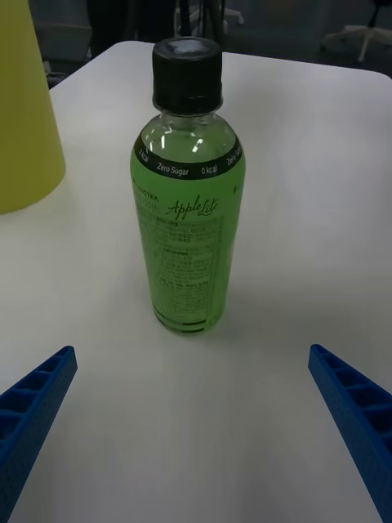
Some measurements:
1. Teleop here, how wide is the bottle so I can set the jaws? Reply in plain English.
The breadth of the bottle is about 5.7 cm.
2. What's the z-distance of the bottle from the camera? Reply in plain English.
The distance between the lens and the bottle is 15.5 cm.
